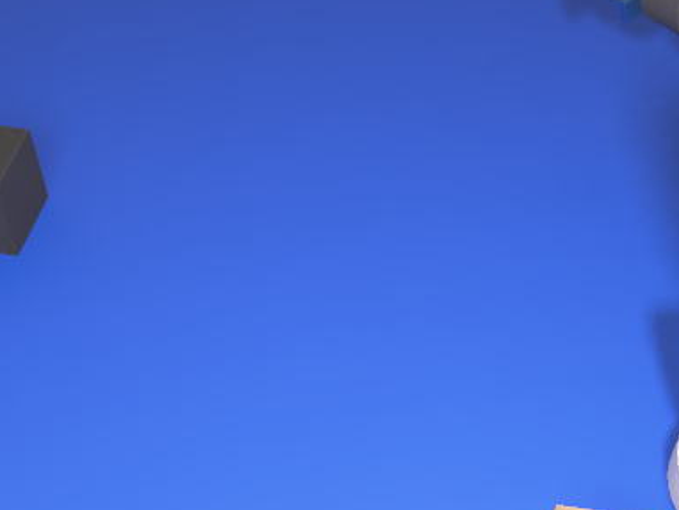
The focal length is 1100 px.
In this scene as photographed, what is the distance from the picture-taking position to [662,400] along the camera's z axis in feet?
2.396

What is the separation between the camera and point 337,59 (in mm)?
974

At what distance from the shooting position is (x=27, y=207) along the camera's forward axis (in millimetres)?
821

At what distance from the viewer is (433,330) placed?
771mm

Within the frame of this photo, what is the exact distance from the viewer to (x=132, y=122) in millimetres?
917
